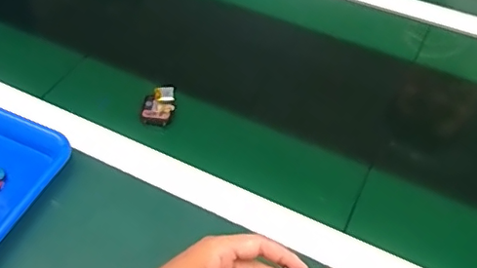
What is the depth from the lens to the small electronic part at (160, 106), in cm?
64.6
